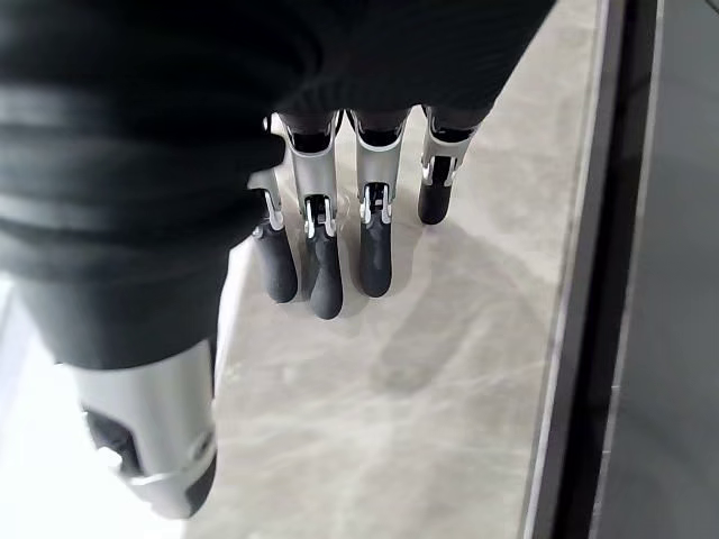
From the camera's point of view, which is nearer: the point at [64, 20] or the point at [413, 297]? -> The point at [64, 20].
Give the range difference of the point at [452, 337] relative to the point at [137, 483]. -> 10.7cm.
What's the range from the camera to the point at [548, 313]? -> 20.5cm.
Report the depth value at the point at [184, 402]. -> 7.7cm.
The point at [289, 79] — depth? -> 6.3cm.
I'd like to know the distance between the point at [137, 483] and the point at [64, 20]. -> 8.9cm.
